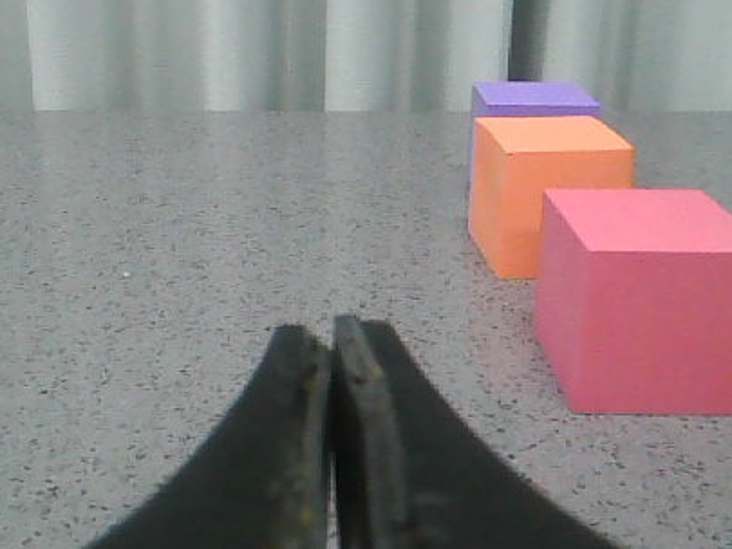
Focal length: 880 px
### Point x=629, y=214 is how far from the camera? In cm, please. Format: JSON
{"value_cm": 31.7}

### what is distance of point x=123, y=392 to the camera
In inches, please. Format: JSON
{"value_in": 12.4}

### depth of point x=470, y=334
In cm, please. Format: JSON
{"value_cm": 36.0}

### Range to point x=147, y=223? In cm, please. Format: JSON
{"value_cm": 46.5}

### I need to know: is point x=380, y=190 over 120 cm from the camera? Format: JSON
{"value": false}

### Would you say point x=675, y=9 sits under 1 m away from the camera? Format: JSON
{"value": true}

